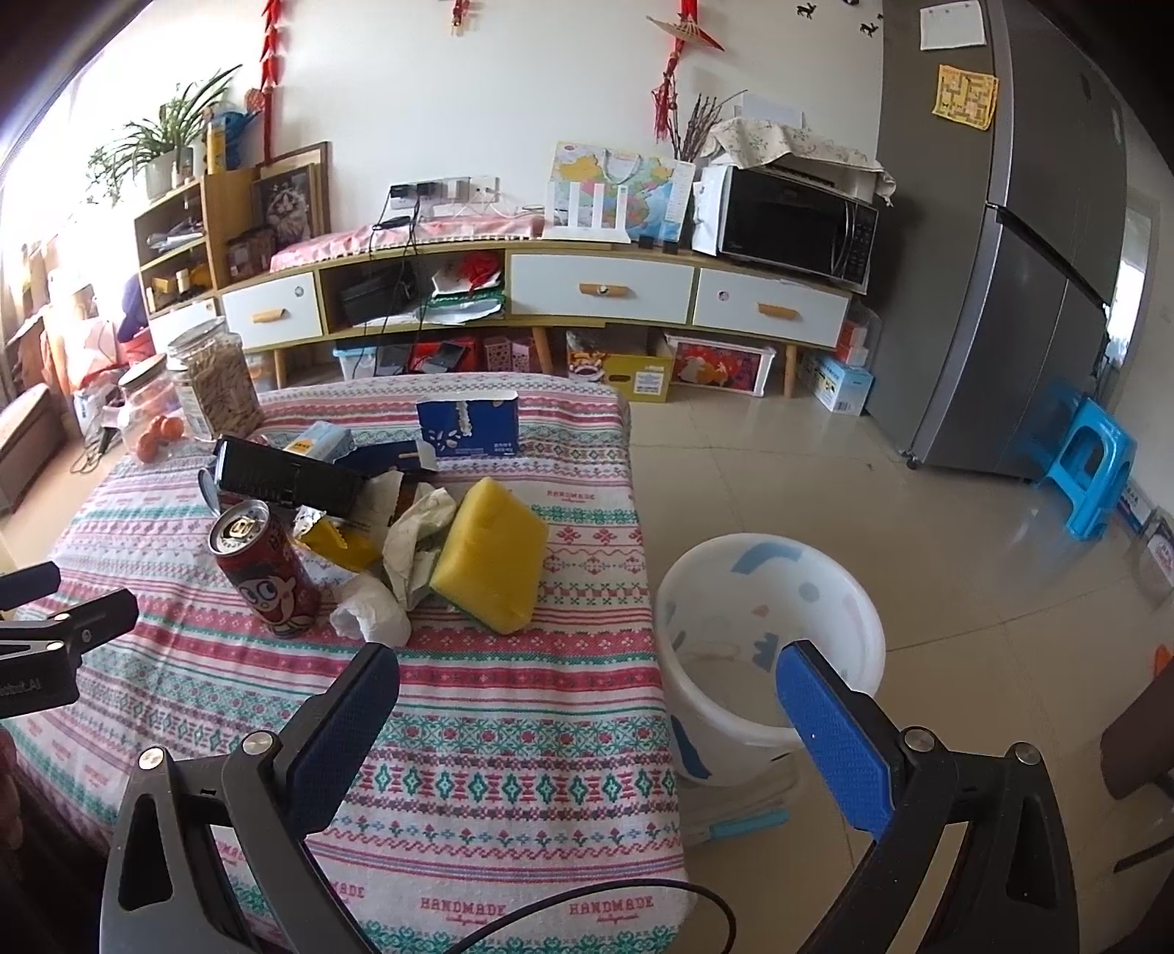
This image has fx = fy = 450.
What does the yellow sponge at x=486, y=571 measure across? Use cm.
6.3 centimeters.
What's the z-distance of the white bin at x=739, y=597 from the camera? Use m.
0.412 meters.
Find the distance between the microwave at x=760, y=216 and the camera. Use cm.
88.5 centimeters.
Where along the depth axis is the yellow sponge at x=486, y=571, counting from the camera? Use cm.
25.1 centimeters.
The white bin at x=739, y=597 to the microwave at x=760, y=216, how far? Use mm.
989 millimeters.
